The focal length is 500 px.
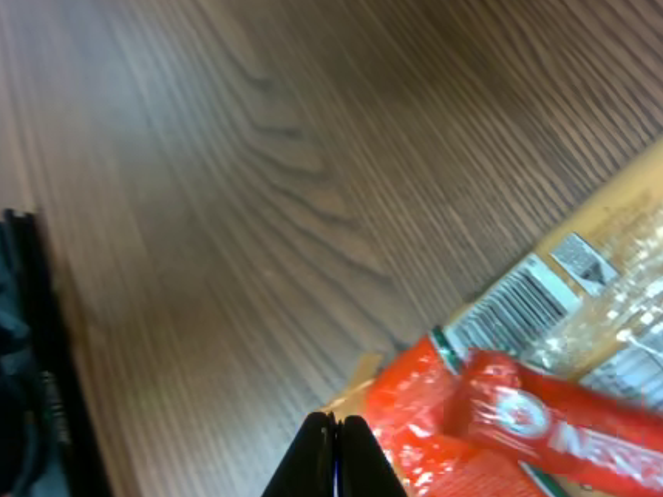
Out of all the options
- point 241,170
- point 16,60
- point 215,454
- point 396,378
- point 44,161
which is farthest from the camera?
point 16,60

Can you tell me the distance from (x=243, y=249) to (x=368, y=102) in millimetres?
100

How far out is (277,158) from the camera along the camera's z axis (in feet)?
0.89

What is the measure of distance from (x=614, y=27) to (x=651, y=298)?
0.386 ft

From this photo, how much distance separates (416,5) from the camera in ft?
0.81

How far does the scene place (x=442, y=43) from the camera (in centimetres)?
23.6

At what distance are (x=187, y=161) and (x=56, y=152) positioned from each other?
0.14 metres

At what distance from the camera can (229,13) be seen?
1.014 ft

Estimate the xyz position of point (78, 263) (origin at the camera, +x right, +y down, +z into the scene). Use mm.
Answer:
(-168, 10, 335)

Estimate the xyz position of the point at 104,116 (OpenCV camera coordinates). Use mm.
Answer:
(-158, -92, 351)

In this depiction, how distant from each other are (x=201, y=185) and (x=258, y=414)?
0.438 ft

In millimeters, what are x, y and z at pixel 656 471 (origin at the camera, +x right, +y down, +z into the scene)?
(95, 65, 142)

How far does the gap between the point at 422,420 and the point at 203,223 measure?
17.0cm

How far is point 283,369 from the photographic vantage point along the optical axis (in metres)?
0.24

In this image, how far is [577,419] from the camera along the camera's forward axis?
0.15 metres

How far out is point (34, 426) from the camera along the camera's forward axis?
281mm

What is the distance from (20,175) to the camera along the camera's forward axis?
388 millimetres

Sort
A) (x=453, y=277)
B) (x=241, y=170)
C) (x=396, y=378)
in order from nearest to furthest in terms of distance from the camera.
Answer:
1. (x=396, y=378)
2. (x=453, y=277)
3. (x=241, y=170)

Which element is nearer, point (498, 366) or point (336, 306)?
point (498, 366)

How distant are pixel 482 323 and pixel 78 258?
274mm

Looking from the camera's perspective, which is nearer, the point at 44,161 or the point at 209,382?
the point at 209,382

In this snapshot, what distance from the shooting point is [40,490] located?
0.909 feet
